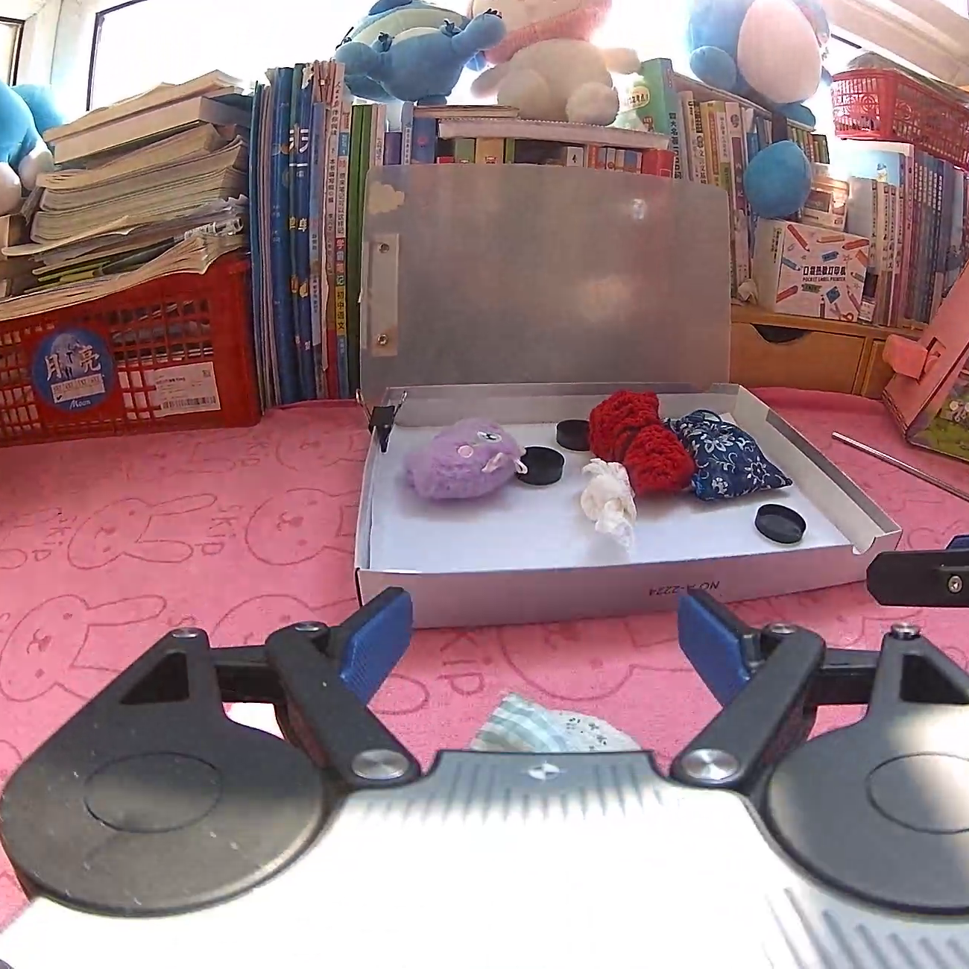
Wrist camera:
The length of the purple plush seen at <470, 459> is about 6.7 cm.
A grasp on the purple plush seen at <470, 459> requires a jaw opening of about 4.7 cm.
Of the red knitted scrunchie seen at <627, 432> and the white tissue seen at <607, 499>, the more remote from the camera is the red knitted scrunchie.
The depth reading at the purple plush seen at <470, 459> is 32.3 cm.
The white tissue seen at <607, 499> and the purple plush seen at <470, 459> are 8.2 cm apart.
